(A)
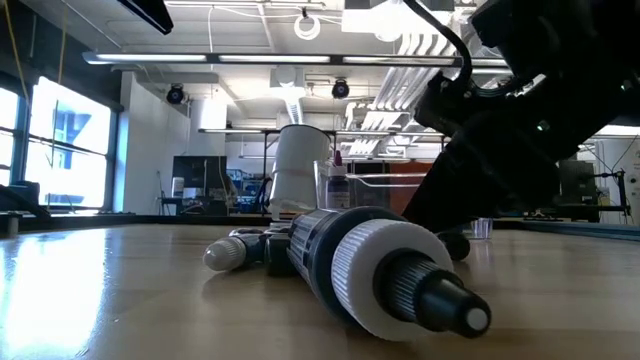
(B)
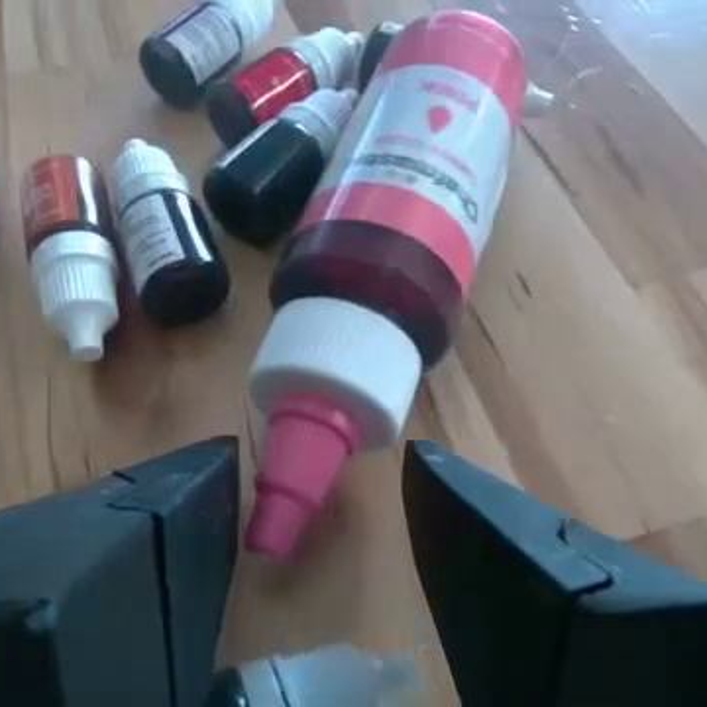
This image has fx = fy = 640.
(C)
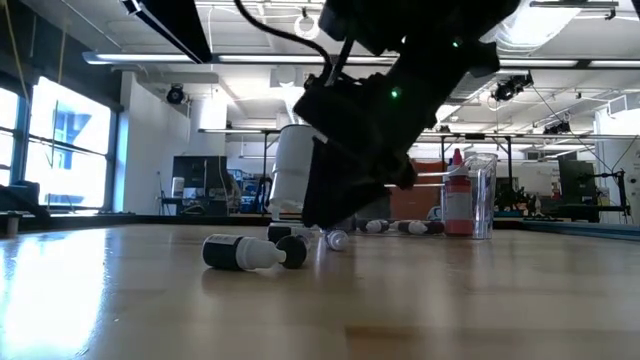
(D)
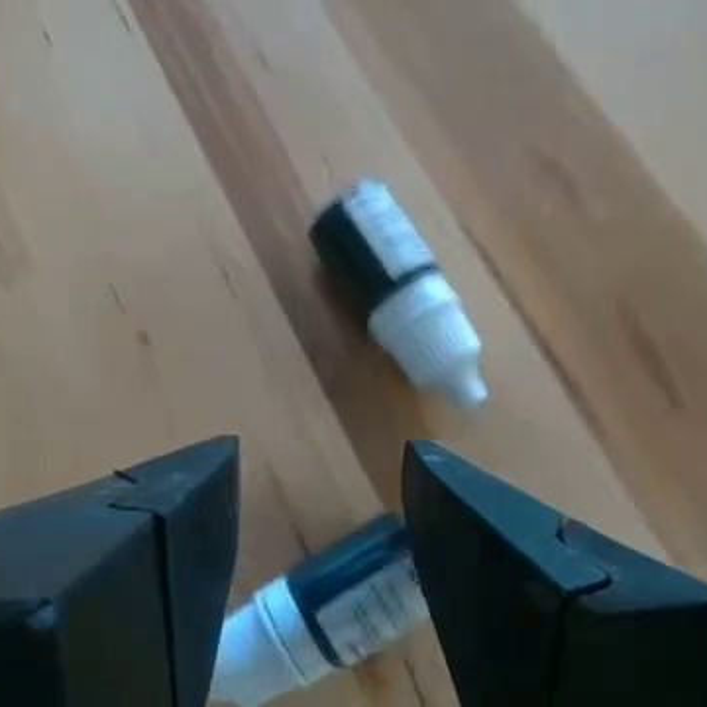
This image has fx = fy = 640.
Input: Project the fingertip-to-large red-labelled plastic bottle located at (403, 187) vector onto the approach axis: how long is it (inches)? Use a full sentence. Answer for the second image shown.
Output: Only counting the approach direction, the large red-labelled plastic bottle located at (403, 187) is forward of the fingertip plane by 0.8 inches.
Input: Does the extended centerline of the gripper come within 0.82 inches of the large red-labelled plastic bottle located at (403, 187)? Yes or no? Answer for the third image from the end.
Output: no
